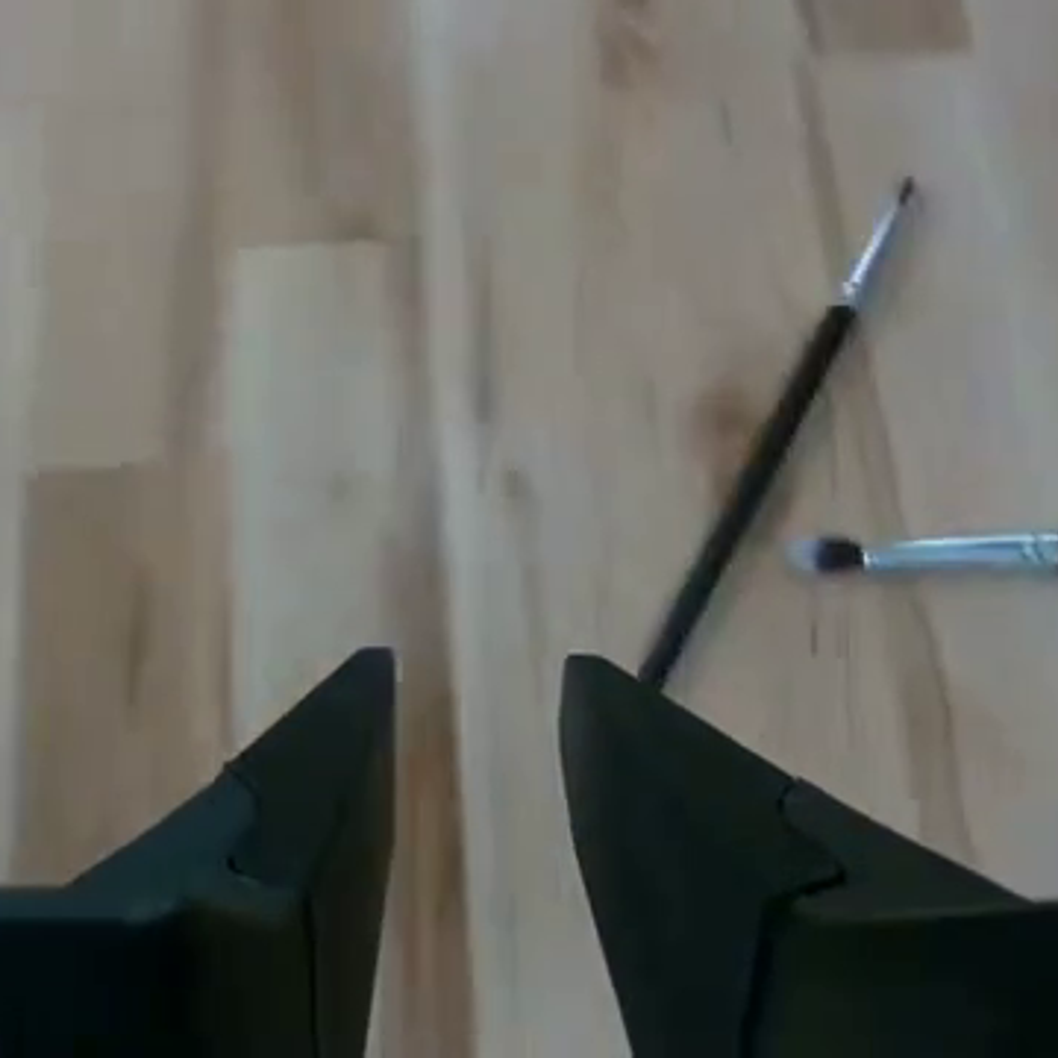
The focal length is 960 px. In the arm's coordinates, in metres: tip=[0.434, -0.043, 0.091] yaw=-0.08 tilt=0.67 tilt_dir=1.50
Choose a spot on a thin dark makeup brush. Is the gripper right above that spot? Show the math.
Thin dark makeup brush: at (750, 486)
Spot straight below the gripper: (468, 768)
Offset right in the image ≈ 0.059 m
Offset up in the image ≈ 0.056 m
Image right, in the arm's axes = (cos(yaw), sin(yaw)) = (cos(-0.08), sin(-0.08)) = (0.997, -0.080)
Image up, in the arm's axes = (-sin(yaw), cos(yaw)) = (0.080, 0.997)
Move = offset right × image right + offset up × image up = 0.059 × (0.997, -0.080) + 0.056 × (0.080, 0.997) = (0.063, 0.051) m
Goal = tip + move = (0.434, -0.043) + (0.063, 0.051) = (0.497, 0.008) m
Length of the move = √(0.063² + 0.051²) = 0.081 m
Lined up (within 0.02 m)? 0.081 ≥ 0.02, so no
